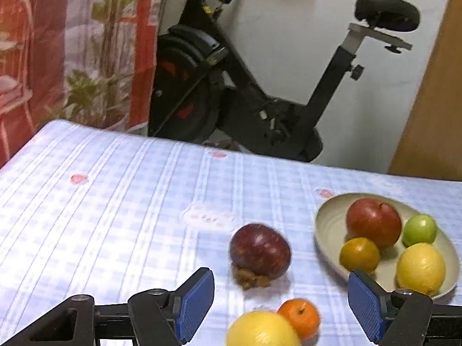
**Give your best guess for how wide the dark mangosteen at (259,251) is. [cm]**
Just about 5.7 centimeters.

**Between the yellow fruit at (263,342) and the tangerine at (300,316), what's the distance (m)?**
Looks like 0.059 meters.

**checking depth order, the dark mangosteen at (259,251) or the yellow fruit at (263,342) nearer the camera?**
Pretty sure it's the yellow fruit.

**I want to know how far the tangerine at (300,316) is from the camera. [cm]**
The camera is 27.8 centimeters from the tangerine at (300,316).

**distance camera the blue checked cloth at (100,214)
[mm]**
Looks like 366 millimeters.

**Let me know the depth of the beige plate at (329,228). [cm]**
It's roughly 42.1 centimeters from the lens.

